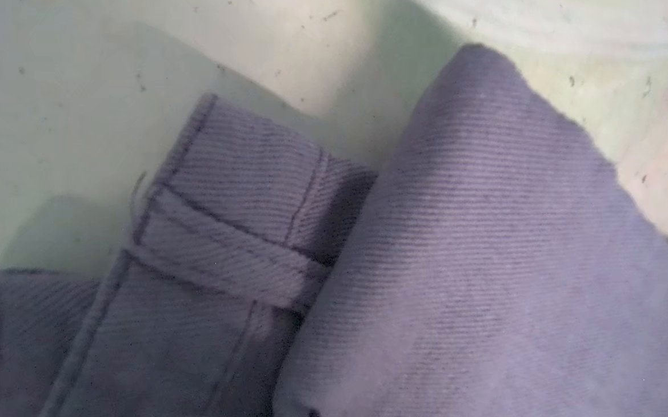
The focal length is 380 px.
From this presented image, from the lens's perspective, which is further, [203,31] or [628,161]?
[628,161]

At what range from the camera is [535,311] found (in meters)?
0.115

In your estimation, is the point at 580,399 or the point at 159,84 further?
the point at 580,399

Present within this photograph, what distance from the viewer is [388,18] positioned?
111 millimetres

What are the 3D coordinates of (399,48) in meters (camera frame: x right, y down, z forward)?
(0.019, -0.044, 0.113)

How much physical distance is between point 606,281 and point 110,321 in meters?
0.143

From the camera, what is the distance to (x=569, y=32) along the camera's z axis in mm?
145

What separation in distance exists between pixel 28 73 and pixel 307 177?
63 millimetres

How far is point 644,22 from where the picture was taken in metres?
0.163

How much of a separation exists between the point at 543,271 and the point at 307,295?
6.9 cm

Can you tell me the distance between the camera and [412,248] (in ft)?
0.293

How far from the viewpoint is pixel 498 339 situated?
0.109 m

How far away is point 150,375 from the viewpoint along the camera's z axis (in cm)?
8.0

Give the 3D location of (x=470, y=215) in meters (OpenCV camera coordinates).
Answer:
(0.032, 0.002, 0.096)

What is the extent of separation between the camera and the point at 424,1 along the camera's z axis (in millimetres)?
116

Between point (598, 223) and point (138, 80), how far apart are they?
0.132 meters

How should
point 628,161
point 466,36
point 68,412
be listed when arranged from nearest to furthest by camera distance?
point 68,412
point 466,36
point 628,161

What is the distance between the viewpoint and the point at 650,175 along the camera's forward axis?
6.89 inches

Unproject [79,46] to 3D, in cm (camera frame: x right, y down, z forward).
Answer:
(-5.6, -3.3, 7.8)

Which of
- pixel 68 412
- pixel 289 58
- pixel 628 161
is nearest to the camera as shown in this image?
pixel 68 412

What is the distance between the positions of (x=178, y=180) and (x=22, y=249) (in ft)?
0.119

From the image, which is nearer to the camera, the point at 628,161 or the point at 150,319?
the point at 150,319

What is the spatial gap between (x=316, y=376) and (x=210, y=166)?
0.164 feet
